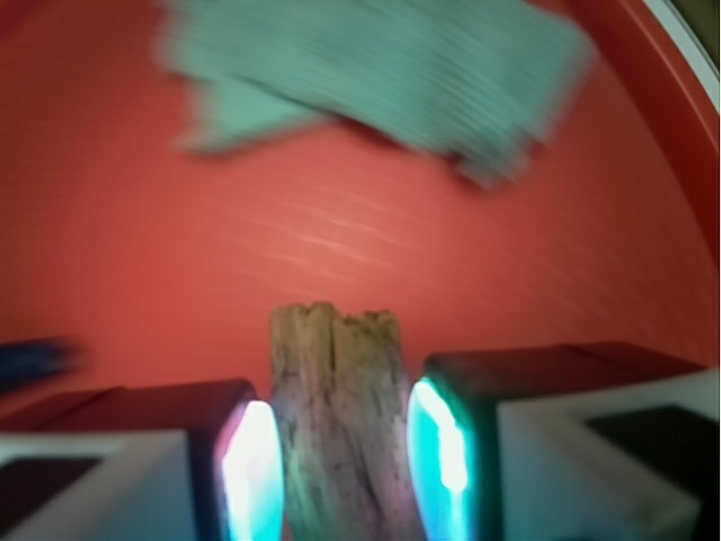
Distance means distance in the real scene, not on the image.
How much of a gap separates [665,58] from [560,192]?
0.179 feet

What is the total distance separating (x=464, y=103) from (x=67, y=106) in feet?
0.495

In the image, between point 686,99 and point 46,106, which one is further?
point 46,106

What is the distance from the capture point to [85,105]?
0.137 metres

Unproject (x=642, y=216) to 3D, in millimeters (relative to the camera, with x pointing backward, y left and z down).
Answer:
(-117, -100, -20)

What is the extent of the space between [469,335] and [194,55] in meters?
0.140

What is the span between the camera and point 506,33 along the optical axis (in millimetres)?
119

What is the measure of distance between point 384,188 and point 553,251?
0.059 m

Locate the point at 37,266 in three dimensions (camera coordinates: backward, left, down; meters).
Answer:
(-0.132, 0.115, -0.004)

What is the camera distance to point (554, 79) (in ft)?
0.389

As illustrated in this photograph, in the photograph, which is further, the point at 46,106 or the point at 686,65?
the point at 46,106

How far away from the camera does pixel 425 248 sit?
12.3 cm

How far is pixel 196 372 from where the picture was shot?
0.411ft

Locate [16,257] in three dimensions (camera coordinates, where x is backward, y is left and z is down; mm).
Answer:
(-133, 126, -7)

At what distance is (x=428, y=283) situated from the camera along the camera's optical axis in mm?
122

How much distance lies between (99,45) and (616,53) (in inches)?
7.66

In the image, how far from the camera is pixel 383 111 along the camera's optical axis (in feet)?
0.401

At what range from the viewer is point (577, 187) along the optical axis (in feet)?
0.393

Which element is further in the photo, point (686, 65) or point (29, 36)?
point (29, 36)

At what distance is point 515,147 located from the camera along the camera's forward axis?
0.117 meters
